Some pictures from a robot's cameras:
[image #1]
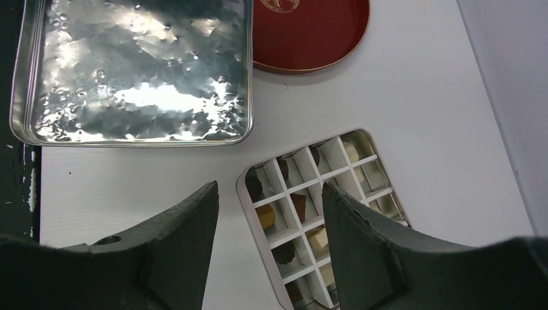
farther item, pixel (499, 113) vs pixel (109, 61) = pixel (499, 113)
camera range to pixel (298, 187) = 12.8 inches
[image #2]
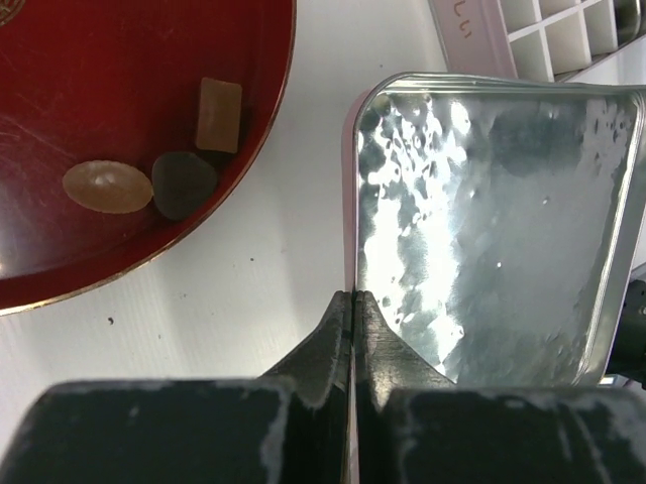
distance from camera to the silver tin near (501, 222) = 7.1 inches
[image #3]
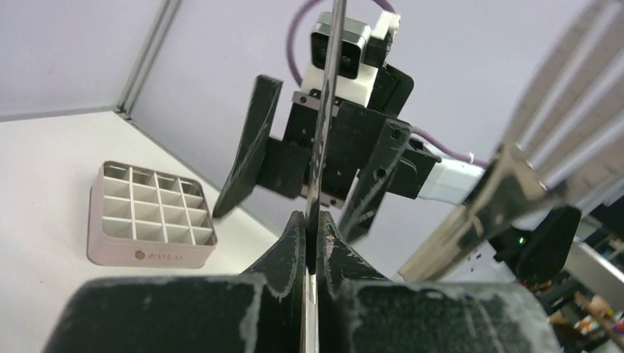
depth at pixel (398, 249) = 32.6 inches
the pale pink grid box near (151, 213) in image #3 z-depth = 20.6 inches
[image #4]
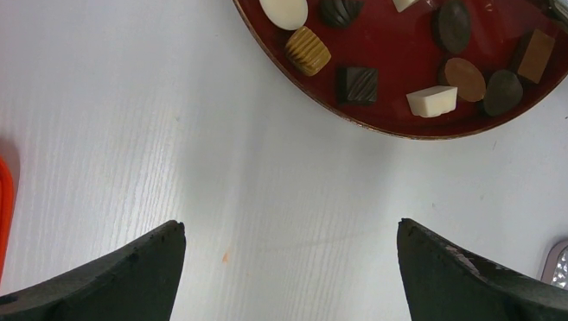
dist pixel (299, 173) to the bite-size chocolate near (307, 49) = 3.4 inches
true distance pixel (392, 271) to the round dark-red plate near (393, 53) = 6.6 inches
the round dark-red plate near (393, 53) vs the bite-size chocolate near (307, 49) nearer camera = the bite-size chocolate
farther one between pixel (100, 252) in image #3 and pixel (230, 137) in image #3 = pixel (230, 137) in image #3
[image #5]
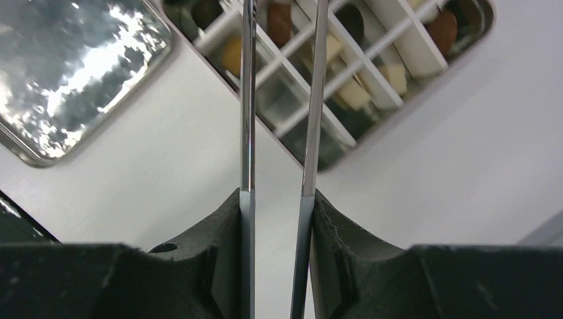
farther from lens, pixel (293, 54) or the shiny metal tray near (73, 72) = the shiny metal tray near (73, 72)
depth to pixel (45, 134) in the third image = 23.1 inches
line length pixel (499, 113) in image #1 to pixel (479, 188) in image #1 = 6.4 inches
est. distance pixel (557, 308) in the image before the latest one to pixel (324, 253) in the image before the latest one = 8.8 inches
